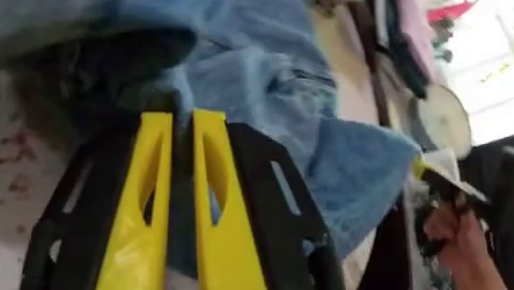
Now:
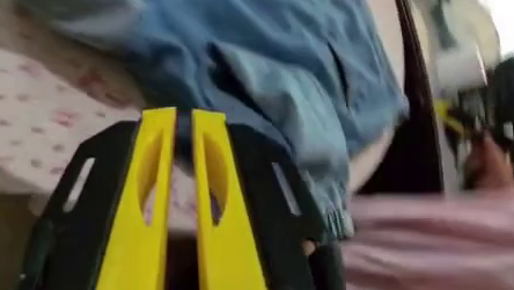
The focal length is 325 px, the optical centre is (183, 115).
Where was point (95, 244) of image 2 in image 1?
on the gripper
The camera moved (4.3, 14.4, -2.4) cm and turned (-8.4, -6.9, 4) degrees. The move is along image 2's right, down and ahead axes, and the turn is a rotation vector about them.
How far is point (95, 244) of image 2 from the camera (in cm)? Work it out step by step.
Match in image 1: it moves with the camera, so can't triangulate
Depth ≈ 7.3 cm
